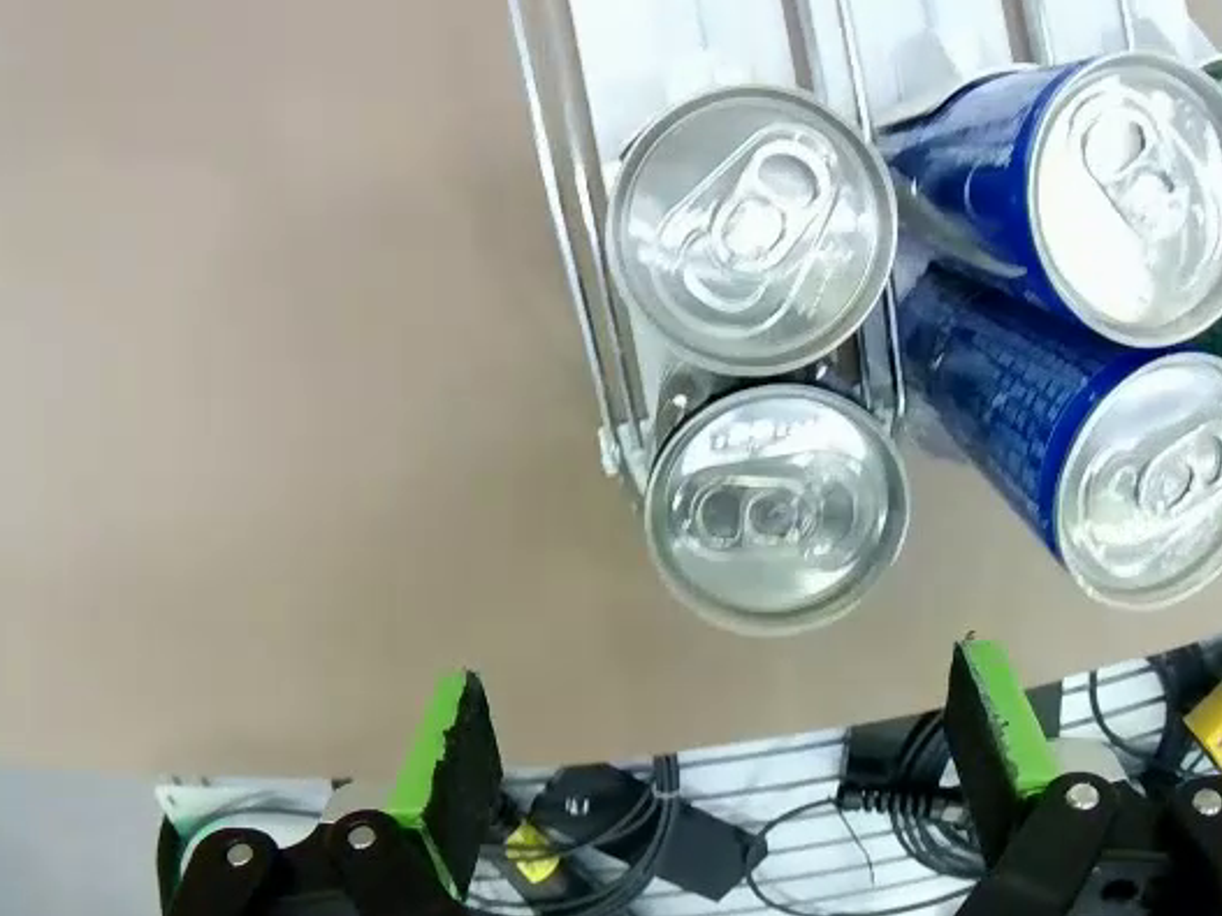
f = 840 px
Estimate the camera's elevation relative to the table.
Approximately 27.4 centimetres.
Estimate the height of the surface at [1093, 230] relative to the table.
Approximately 14.0 centimetres.
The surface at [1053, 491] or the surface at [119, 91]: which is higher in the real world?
The surface at [1053, 491].
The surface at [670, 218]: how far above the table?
Approximately 12.3 centimetres.
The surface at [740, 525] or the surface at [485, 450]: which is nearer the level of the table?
The surface at [485, 450].
